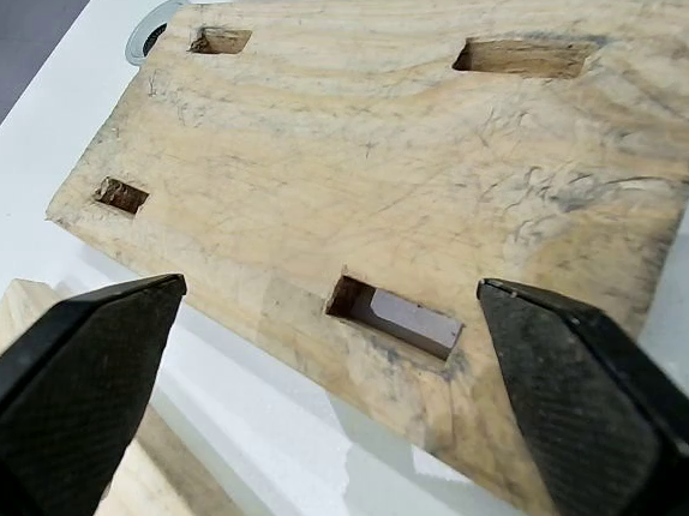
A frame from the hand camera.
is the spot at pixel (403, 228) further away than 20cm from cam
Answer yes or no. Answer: No.
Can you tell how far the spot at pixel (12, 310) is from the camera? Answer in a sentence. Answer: The spot at pixel (12, 310) appears at a camera distance of 17.3cm.
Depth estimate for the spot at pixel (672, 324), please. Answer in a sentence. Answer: The z-distance from the camera to the spot at pixel (672, 324) is 10.3cm.
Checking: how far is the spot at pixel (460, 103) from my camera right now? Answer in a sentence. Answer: Relative to the camera, the spot at pixel (460, 103) sits at a depth of 12.1cm.
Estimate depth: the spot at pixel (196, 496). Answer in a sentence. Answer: The spot at pixel (196, 496) appears at a camera distance of 12.1cm.
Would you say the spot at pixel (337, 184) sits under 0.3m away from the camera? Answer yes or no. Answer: Yes.
